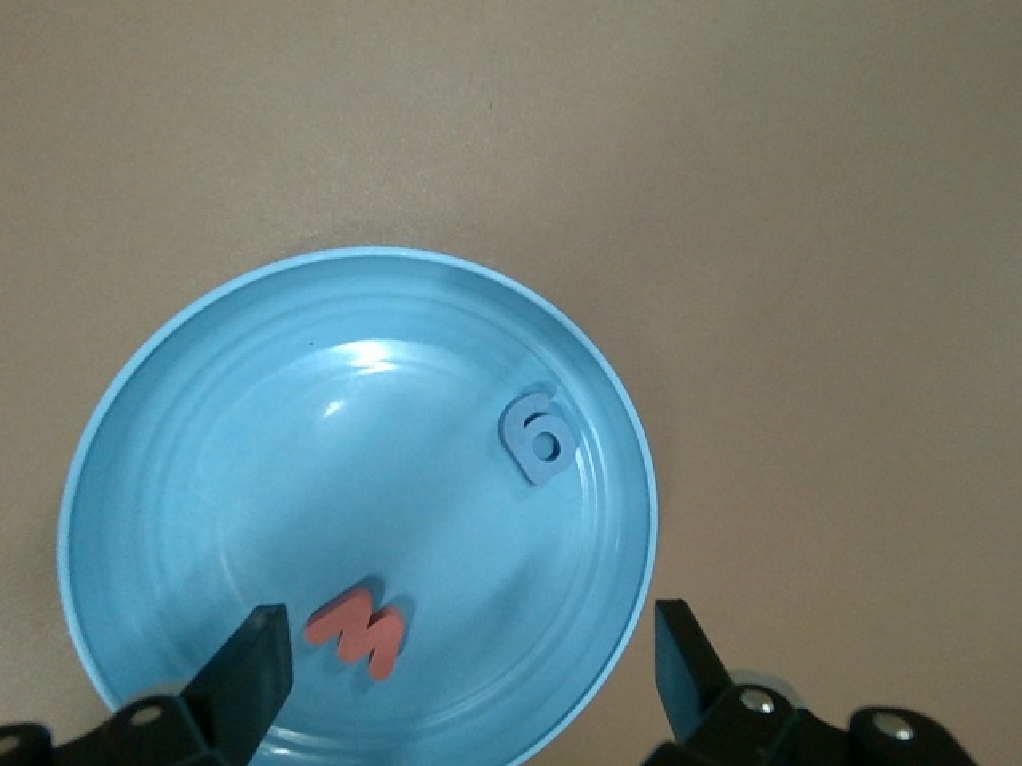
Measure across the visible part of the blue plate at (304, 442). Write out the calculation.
Actual size ≈ 19.6 cm
Edges: (63, 505), (655, 505)
Size in pixels = 655 − 63 = 592 px
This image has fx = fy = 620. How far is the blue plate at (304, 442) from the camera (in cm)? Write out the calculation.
Distance from the camera = focal length × actual size / size in pixels = 620 × 19.6 / 592 = 20.5 cm
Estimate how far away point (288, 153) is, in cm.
21.9
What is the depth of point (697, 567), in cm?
26.9
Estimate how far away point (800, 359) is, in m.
0.27
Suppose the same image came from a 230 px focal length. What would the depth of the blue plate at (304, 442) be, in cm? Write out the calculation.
Distance from the camera = focal length × actual size / size in pixels = 230 × 19.6 / 592 = 7.6 cm
